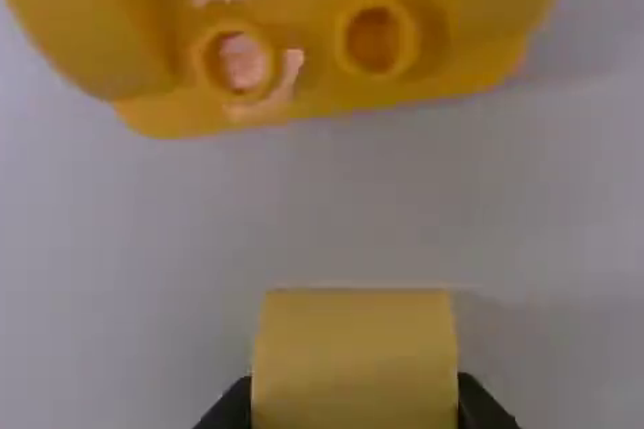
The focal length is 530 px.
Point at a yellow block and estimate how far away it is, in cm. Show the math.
Location: (355, 341)
Edge pixels: (251, 408), (457, 408)
Span in the image = 457 - 251 = 206 px
Actual span ≈ 3.1 cm
Depth = focal length · actual span / span in the image = 530 · 3.1 / 206 = 8.0 cm
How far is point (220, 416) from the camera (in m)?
0.076
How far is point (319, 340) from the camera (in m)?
0.082
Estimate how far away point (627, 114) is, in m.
0.082
